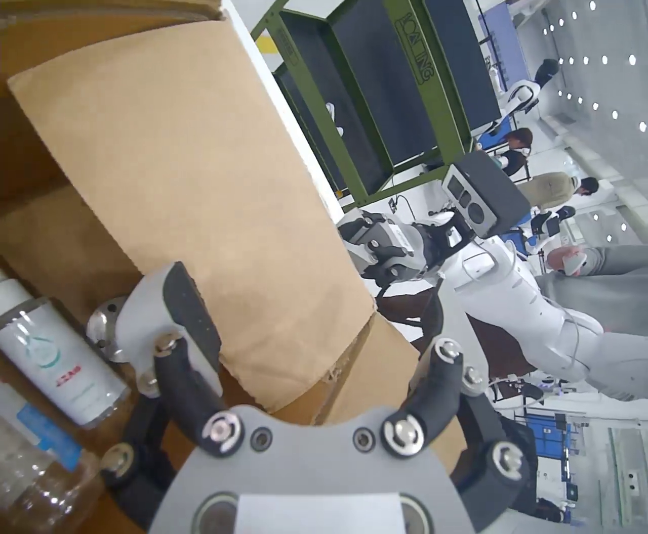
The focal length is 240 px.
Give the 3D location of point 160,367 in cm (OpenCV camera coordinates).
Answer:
(-4.5, 2.8, 6.8)

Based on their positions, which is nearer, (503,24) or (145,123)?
(145,123)

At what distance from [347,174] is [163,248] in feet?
2.690

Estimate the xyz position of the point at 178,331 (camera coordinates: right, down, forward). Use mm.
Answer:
(-45, 21, 79)

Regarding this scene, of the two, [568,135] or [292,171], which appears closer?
[292,171]

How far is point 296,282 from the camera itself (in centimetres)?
16.8

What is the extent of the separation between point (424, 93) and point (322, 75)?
1.384 feet

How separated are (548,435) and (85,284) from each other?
6.673 m

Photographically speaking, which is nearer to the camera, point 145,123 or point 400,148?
point 145,123

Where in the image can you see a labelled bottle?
(55, 363)

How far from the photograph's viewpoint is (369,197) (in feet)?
2.838

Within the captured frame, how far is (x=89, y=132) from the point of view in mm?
104

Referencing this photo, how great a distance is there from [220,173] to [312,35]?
1066 mm

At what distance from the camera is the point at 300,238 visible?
170 millimetres

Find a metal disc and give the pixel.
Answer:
(102,328)

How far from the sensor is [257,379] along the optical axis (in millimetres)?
157

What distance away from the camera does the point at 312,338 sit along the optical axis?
17.4 centimetres

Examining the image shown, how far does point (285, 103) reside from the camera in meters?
0.406

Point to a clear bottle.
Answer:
(35, 471)

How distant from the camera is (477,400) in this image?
76mm
